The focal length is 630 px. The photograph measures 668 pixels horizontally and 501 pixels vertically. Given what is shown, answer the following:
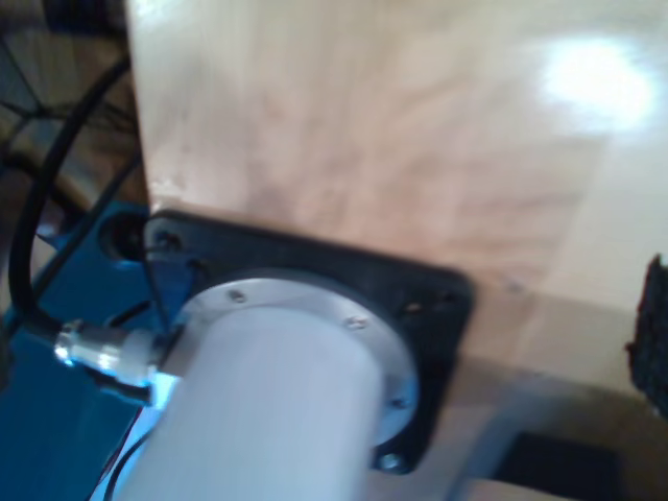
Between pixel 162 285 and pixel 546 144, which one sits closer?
pixel 546 144

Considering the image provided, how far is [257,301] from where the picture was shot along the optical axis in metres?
0.276

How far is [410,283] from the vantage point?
263 mm

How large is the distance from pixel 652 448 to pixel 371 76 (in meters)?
0.221

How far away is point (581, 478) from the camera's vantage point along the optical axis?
11.67 inches

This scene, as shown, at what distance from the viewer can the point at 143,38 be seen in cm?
22.5

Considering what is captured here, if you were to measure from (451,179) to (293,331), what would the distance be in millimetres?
90

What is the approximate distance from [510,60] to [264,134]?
91 millimetres

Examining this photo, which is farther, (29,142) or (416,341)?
(29,142)

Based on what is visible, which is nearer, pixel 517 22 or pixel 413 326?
pixel 517 22

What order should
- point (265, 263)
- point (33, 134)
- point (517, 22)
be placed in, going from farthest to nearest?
point (33, 134) > point (265, 263) > point (517, 22)

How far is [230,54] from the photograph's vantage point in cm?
22.2

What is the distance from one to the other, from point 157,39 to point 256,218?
7.9 centimetres

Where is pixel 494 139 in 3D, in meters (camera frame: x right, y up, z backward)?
(0.056, 0.040, -0.221)

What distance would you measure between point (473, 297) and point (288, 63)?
0.392 feet

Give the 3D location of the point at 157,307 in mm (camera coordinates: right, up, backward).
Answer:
(-84, -25, -305)

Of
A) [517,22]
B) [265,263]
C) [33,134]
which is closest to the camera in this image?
[517,22]

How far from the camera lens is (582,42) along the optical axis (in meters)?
0.196

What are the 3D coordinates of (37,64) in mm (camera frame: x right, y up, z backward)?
(-636, 410, -1384)

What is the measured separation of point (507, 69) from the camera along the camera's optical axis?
0.205 m

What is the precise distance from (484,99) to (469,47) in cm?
1.9

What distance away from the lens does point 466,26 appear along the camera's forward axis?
200 millimetres

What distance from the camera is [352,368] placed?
0.870 feet
